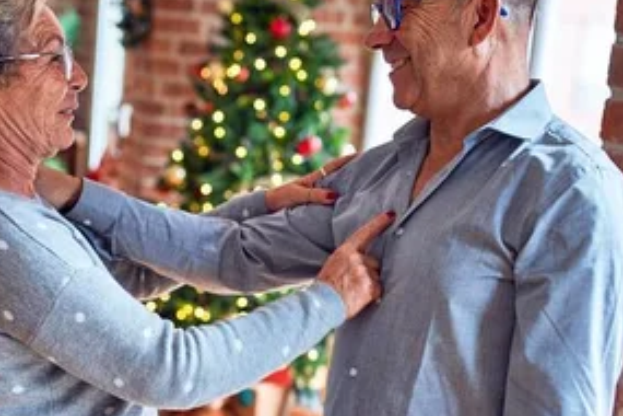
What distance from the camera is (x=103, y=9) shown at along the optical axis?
741 centimetres

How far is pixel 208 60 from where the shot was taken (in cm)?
465

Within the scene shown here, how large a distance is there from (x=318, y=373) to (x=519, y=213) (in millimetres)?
3297

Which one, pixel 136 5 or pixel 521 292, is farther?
pixel 136 5

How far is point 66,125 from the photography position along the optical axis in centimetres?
144

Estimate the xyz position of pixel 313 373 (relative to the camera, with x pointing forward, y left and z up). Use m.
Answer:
(4.35, -0.01, -0.65)

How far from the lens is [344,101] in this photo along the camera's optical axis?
4.30 metres

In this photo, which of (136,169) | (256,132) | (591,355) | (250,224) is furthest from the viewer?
(136,169)

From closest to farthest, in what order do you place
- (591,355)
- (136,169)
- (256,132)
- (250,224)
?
(591,355), (250,224), (256,132), (136,169)

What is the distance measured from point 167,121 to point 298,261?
3.38m

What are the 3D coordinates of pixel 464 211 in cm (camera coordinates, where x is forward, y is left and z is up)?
(133, -18, 0)

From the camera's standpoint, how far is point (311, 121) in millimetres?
4248

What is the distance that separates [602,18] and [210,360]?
11.7 ft

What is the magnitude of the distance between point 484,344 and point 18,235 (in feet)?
1.84

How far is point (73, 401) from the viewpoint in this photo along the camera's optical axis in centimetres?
137

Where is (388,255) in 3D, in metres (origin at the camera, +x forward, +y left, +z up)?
(1.41, -0.10, -0.06)

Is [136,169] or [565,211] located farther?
[136,169]

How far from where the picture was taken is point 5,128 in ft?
4.48

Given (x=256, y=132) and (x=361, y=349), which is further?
(x=256, y=132)

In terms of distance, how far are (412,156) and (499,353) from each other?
33cm

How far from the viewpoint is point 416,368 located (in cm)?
133

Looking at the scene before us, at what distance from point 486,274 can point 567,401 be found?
0.17 metres

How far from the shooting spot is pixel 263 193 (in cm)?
174
